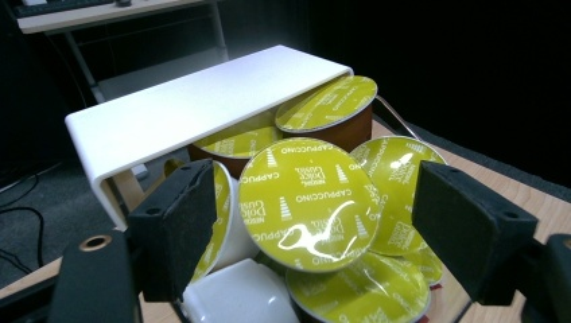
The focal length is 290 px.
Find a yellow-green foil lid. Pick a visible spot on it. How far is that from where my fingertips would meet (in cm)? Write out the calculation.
Where the fingertips would meet: pixel (310, 181), depth ≈ 11.4 cm
Yellow-green foil lid: pixel (307, 197), depth ≈ 10.6 cm
Ahead = object depth − fingertip depth = 10.6 − 11.4 = -0.8 cm
Right of the fingertips ≈ -0.2 cm
Down from the fingertips ≈ 0.5 cm
Total distance = √(ahead² + right² + down²) = √((-0.8)² + (-0.2)² + 0.5²) = 1.0 cm
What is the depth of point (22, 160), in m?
1.39
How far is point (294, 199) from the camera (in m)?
0.10
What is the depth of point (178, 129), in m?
0.12
